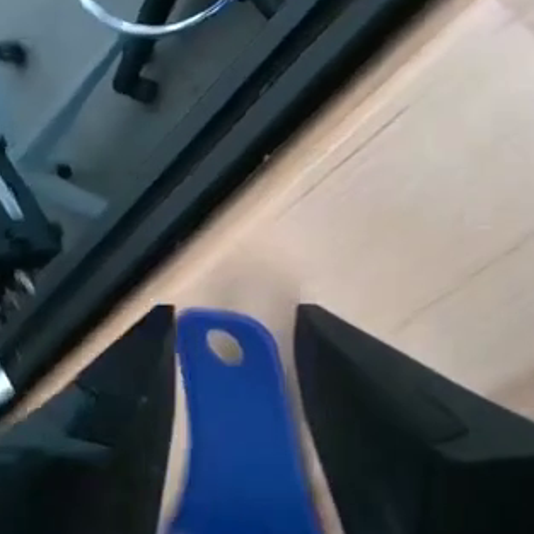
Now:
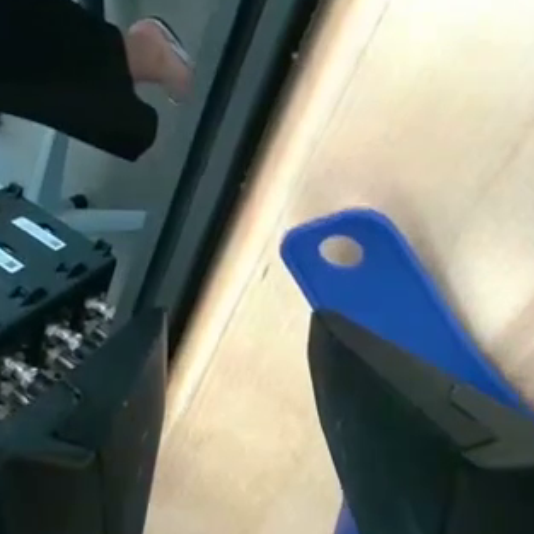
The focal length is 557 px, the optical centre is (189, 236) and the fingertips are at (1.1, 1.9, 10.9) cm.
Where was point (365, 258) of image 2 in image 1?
[243, 361]
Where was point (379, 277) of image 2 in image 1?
[249, 382]
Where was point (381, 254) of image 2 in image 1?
[256, 363]
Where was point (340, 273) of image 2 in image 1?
[219, 366]
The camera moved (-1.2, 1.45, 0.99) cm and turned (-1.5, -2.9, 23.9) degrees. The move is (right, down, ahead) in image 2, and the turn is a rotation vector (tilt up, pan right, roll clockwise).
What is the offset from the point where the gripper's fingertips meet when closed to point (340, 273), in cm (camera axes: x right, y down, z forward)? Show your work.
Match in image 1: (219, 366)
Lens distortion: small
Without the rotation = (219, 366) rotated by (1.5, 2.9, -23.9) degrees = (294, 323)
Shift in y = 323 - 273 = 50 px
Pixels from centre = 323 - 236 = 87 px
Depth = (focal length * move down - pixels from centre * move ahead) / shift = (557 * 1.45 - 87 * 0.99) / 50 = (807.65 - 86.13) / 50 = 721.52 / 50 = 14.4 cm
Right of the camera = (x - centre x) * depth / focal length = (340 - 189) * 14.4 / 557 = 3.9 cm
Down from the camera = (y - centre y) * depth / focal length = (273 - 236) * 14.4 / 557 = 1.0 cm
From the fingertips = (right, down, depth) - fingertips = (3.9, 1.0, 14.4) - (1.1, 1.9, 10.9) = (2.8, -0.9, 3.5) cm
Between the fingers? no
